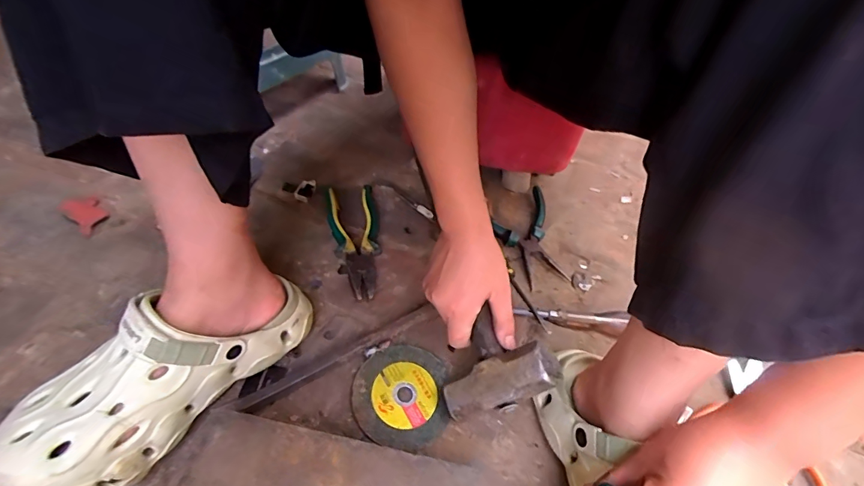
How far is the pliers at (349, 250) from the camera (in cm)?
55.3
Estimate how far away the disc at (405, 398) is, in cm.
42.8
